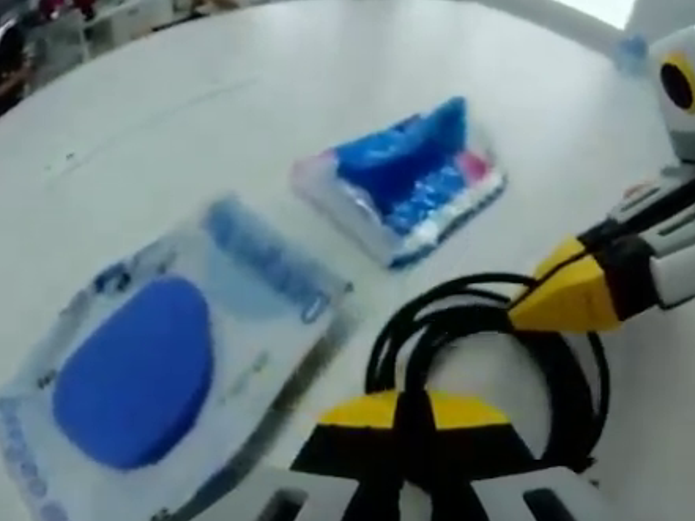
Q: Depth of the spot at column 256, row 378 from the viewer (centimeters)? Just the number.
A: 13.2
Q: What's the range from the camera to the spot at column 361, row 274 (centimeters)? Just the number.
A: 17.6
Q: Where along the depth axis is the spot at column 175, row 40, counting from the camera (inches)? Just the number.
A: 20.8
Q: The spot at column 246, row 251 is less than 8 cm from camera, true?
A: No.
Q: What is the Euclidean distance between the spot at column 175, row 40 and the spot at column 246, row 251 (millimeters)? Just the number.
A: 672
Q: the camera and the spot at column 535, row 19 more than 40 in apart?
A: Yes.
